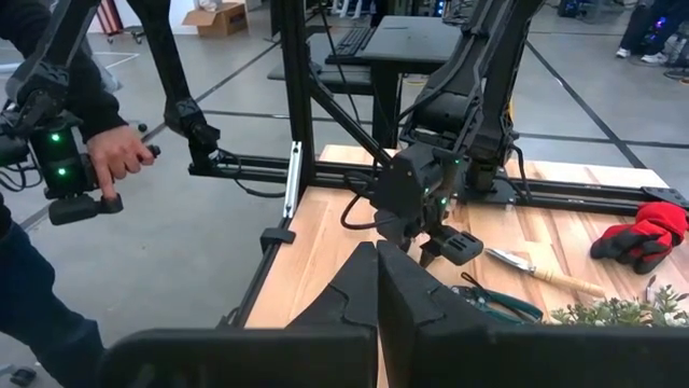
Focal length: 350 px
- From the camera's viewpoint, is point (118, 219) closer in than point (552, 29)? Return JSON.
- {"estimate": true}
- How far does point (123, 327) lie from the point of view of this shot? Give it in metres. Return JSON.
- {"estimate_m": 1.43}
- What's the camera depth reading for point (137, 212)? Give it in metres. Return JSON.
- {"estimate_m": 2.05}
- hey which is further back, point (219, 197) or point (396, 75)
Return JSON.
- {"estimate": "point (219, 197)"}
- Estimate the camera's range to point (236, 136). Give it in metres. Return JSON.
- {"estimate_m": 2.82}
